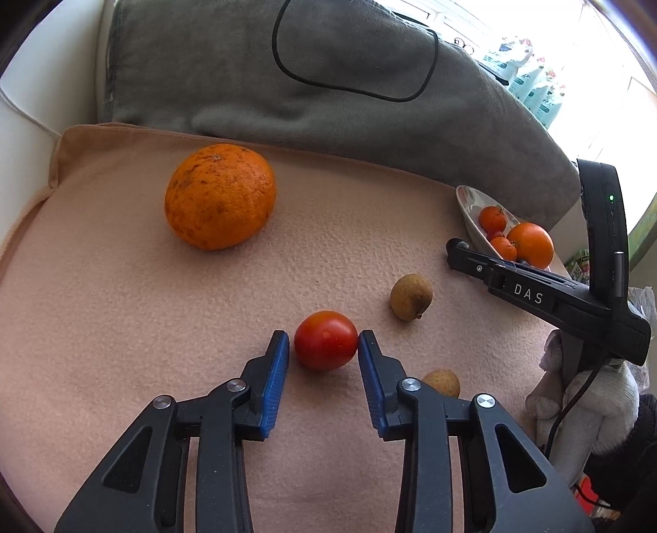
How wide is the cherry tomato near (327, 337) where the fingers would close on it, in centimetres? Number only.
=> 3.0
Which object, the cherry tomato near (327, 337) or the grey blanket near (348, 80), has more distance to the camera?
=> grey blanket
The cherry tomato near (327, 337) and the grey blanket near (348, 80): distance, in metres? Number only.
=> 0.226
